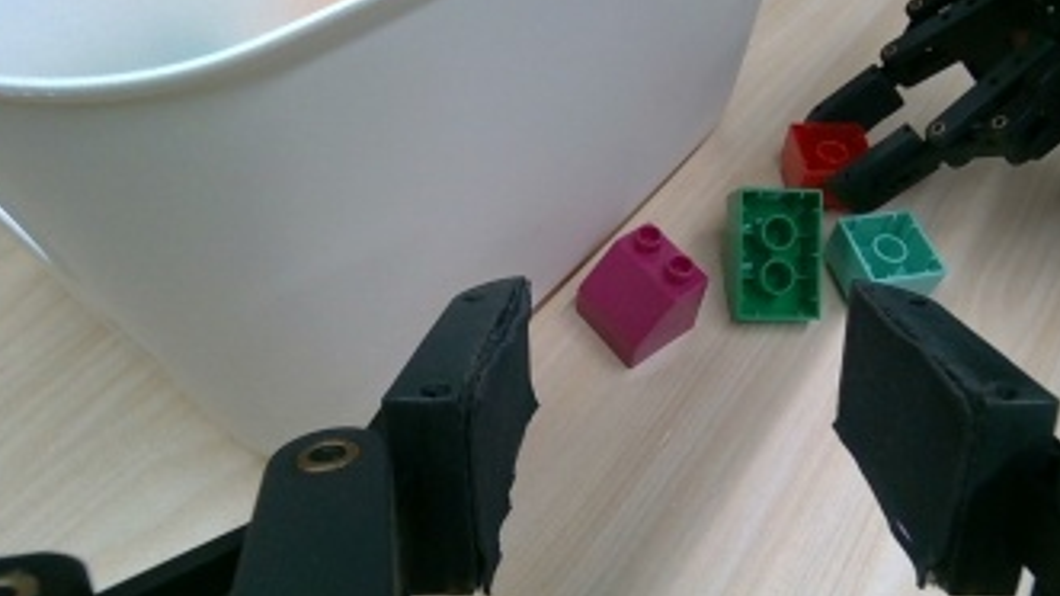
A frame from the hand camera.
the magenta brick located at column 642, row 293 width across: 4.3 cm.
